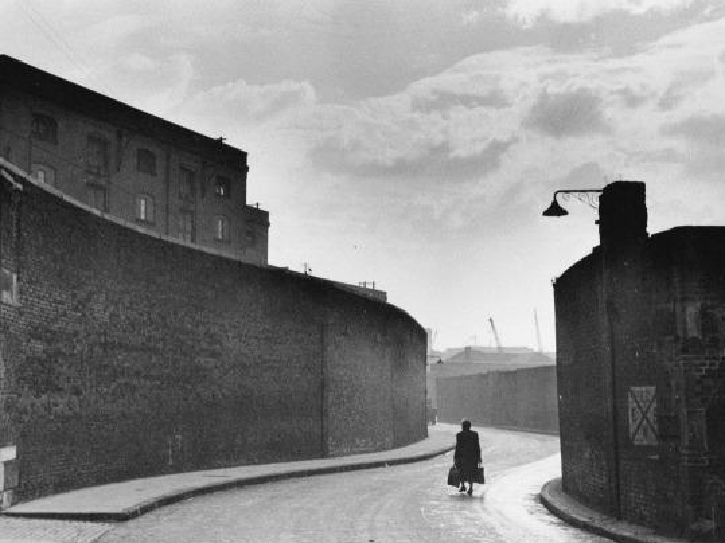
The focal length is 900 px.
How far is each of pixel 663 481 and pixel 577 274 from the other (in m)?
4.96

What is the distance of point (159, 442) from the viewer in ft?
65.5

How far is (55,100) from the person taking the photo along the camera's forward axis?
4002 centimetres

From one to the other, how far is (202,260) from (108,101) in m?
23.6

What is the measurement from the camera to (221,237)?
5049cm

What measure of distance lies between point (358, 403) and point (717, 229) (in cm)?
2031

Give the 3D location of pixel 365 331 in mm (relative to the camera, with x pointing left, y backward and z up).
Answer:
(-94, -31239, -2069)

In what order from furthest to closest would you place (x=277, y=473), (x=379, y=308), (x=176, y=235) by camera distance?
(x=176, y=235)
(x=379, y=308)
(x=277, y=473)

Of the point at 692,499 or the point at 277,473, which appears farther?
the point at 277,473

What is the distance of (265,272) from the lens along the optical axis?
24607 mm

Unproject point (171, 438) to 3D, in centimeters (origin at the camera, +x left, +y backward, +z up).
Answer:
(432, -2048, -379)

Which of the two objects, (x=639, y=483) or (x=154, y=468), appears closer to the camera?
(x=639, y=483)

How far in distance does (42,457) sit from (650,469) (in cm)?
993

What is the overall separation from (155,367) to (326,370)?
8696 mm

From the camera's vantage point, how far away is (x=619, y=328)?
1319 centimetres

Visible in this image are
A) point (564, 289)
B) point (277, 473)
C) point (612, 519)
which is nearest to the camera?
point (612, 519)

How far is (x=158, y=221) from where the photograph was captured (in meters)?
45.5

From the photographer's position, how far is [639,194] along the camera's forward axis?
13274 millimetres

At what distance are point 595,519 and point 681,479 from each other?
2479 millimetres

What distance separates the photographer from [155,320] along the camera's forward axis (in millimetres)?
19785

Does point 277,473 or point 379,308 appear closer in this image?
point 277,473

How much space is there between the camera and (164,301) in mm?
20114

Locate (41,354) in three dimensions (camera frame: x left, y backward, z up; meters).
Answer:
(5.48, -15.51, -1.41)
